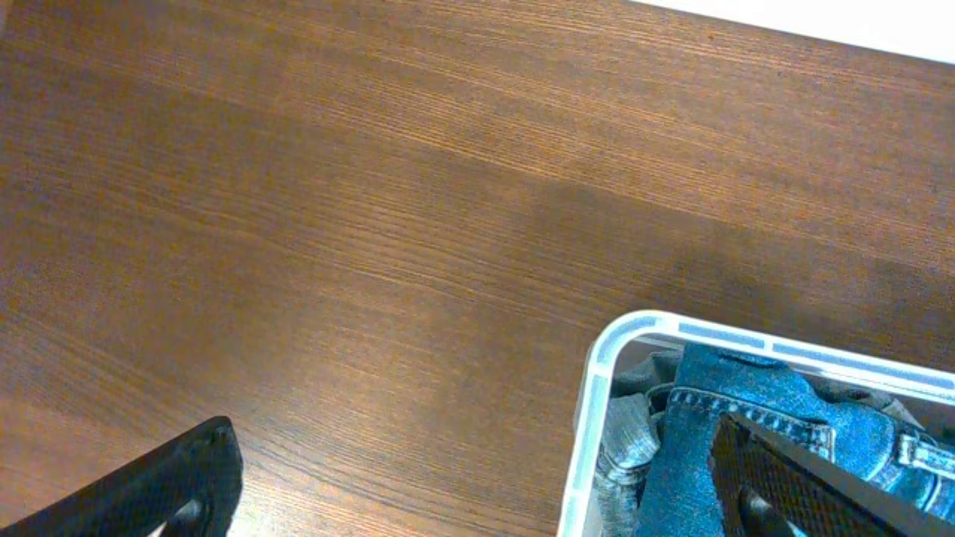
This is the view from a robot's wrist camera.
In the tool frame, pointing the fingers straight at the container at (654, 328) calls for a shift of 0.080 m to the right and 0.049 m down.
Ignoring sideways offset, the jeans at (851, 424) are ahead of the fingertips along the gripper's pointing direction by 0.101 m.
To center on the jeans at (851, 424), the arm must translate right.
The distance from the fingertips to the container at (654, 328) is 0.149 m.
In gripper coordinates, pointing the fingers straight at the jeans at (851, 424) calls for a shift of 0.176 m to the right and 0.093 m down.
